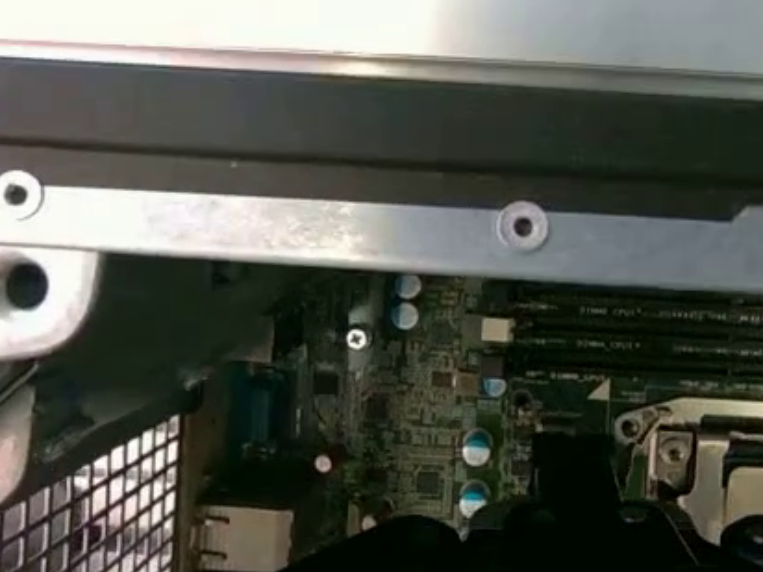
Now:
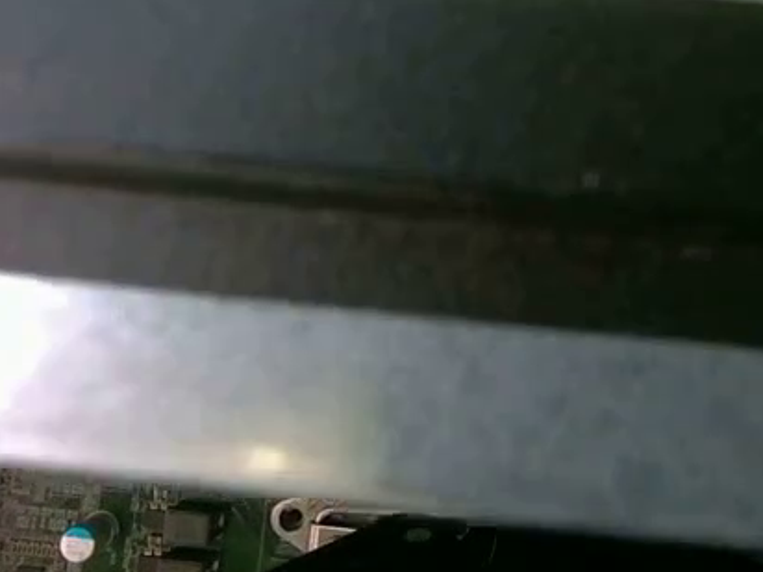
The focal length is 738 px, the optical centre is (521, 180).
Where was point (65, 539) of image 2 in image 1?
[465, 449]
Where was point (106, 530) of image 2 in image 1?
[488, 441]
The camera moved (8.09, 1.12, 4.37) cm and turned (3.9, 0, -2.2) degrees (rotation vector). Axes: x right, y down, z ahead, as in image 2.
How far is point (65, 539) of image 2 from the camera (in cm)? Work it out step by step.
Match in image 1: (465, 449)
Lens distortion: small
With the camera's turn undone = (465, 449) rotated by (-3.9, 0, 2.2) degrees = (452, 505)
Disparity in x = 452 − 65 = 387 px
Pixels from centre = 452 − 521 = -69 px
Depth = (focal length × move right − pixels from centre × move ahead) ÷ disparity = (738 × 8.09 − (-69) × 4.37) ÷ 387 = (5970.42 − (-301.53)) ÷ 387 = 6271.95 ÷ 387 = 16.2 cm
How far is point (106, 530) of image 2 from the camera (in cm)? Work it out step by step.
Match in image 1: (488, 441)
Lens distortion: small
With the camera's turn undone = (488, 441) rotated by (-3.9, 0, 2.2) degrees = (476, 497)
Disparity in x = 476 − 106 = 370 px
Pixels from centre = 476 − 521 = -45 px
Depth = (focal length × move right − pixels from centre × move ahead) ÷ disparity = (738 × 8.09 − (-45) × 4.37) ÷ 370 = (5970.42 − (-196.65)) ÷ 370 = 6167.07 ÷ 370 = 16.7 cm
